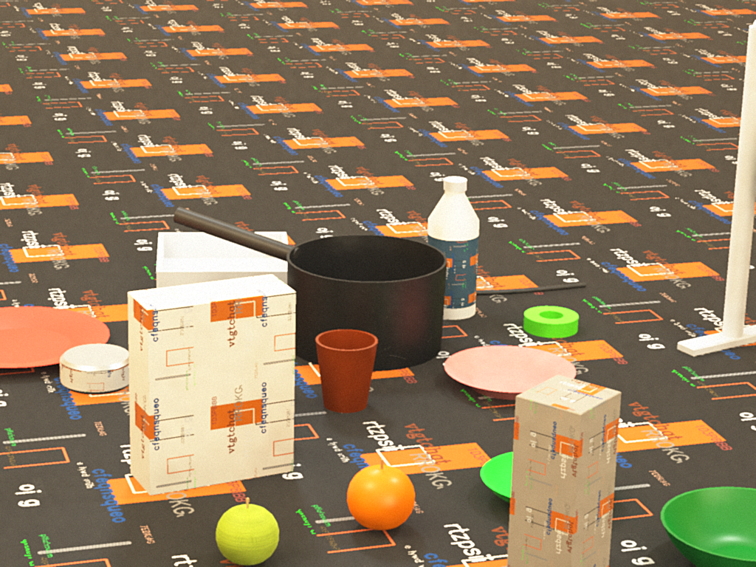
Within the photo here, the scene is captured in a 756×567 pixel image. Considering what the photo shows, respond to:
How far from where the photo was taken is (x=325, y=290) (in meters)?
2.277

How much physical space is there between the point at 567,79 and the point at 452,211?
1.567m

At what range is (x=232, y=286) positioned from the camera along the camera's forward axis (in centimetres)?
195.7

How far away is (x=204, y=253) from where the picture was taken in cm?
270.8

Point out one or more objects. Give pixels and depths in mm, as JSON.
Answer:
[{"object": "bottle", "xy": [457, 247], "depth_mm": 2458}, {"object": "can", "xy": [95, 369], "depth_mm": 2191}]

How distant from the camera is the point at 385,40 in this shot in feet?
14.115

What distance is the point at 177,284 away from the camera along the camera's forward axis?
2.536 meters

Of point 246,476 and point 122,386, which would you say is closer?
point 246,476

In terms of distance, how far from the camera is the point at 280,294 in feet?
6.365

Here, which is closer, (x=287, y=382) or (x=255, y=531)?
(x=255, y=531)

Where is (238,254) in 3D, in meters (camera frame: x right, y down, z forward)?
(-0.200, -0.042, 2.713)

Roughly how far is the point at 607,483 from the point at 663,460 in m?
0.340

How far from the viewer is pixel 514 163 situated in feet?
10.749

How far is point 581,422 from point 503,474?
32.9cm

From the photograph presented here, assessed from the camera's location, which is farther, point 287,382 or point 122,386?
point 122,386

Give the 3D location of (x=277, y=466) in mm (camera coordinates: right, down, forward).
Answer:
(-107, 194, 1999)

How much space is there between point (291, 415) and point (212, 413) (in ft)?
0.296

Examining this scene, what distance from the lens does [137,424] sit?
195.2cm
